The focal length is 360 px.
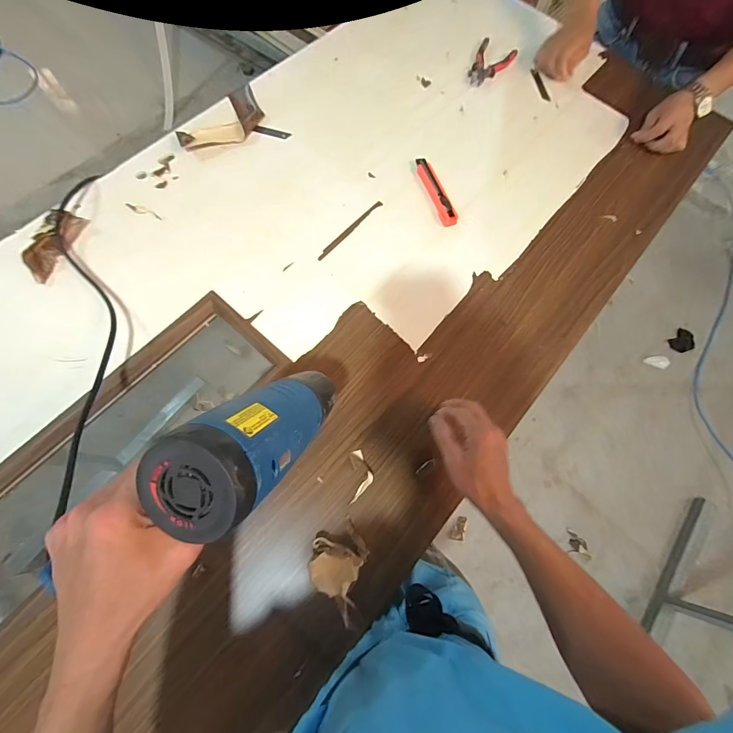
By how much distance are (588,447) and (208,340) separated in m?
1.606

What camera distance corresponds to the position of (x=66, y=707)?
0.207 metres

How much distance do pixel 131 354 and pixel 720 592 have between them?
6.898ft

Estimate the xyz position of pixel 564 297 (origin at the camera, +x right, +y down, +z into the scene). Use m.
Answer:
(0.352, -0.123, 0.634)

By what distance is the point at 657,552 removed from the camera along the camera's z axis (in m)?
1.337

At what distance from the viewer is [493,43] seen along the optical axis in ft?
2.814

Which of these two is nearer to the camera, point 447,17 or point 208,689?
point 208,689

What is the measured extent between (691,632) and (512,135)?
1773 millimetres

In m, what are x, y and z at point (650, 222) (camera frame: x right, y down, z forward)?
(0.552, -0.281, 0.693)

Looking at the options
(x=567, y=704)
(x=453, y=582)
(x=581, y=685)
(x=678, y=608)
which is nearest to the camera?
(x=567, y=704)

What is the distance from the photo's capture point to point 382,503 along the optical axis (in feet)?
1.632

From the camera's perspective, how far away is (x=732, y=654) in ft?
4.132

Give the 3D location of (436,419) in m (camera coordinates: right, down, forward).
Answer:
(0.090, 0.068, 0.454)

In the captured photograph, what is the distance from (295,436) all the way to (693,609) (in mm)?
1693

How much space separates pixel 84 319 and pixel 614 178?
3.386 feet

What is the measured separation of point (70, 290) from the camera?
57.5cm

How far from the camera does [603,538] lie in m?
1.348

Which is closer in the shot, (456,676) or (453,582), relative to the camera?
(456,676)

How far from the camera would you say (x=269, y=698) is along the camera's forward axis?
43.2 centimetres

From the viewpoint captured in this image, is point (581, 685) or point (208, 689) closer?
point (581, 685)

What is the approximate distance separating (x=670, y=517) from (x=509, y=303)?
1412 mm

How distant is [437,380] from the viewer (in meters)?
0.566

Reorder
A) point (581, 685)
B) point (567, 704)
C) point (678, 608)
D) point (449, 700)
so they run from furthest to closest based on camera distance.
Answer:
point (678, 608) → point (581, 685) → point (449, 700) → point (567, 704)
